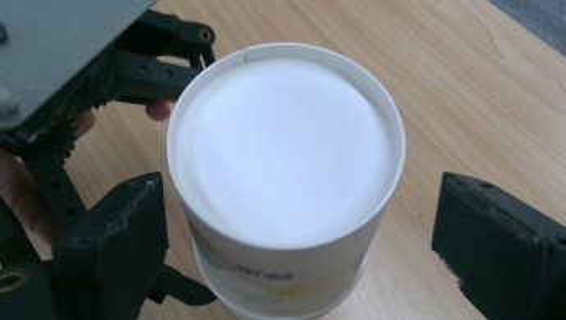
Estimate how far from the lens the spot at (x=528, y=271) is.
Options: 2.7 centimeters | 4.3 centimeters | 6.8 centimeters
6.8 centimeters
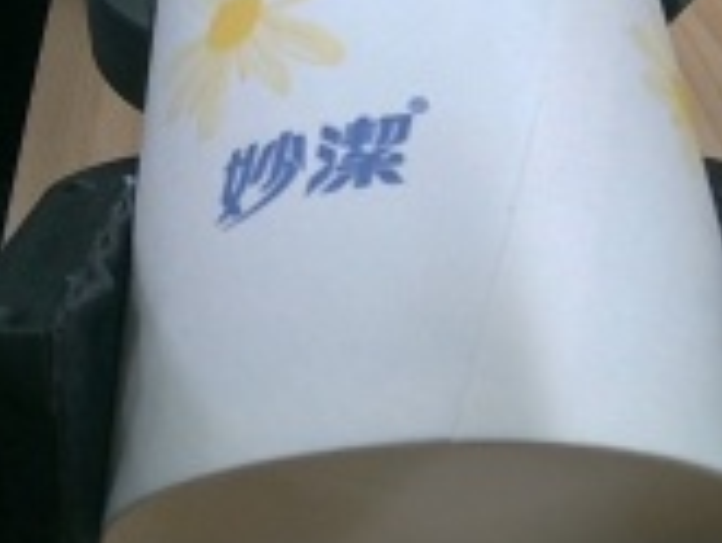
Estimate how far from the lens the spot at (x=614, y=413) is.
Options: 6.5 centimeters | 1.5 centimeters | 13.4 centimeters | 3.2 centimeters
6.5 centimeters
